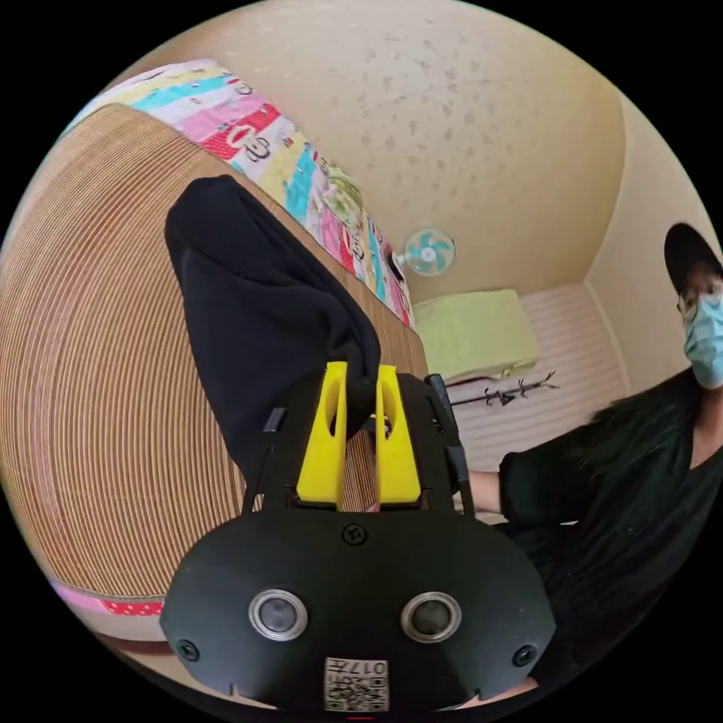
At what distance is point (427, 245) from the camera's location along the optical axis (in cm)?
144.2

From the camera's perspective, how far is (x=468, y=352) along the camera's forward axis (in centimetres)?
235.0

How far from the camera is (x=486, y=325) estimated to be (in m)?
2.37

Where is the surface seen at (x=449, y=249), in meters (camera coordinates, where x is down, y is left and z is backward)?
(-0.910, -0.639, -1.414)

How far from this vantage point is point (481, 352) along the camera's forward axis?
231.5 cm

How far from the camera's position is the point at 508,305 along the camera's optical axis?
2367mm

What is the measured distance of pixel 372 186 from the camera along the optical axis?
1.20 meters

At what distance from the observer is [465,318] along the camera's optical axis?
2450 millimetres

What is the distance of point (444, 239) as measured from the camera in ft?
4.52

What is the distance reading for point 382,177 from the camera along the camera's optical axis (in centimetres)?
113.6
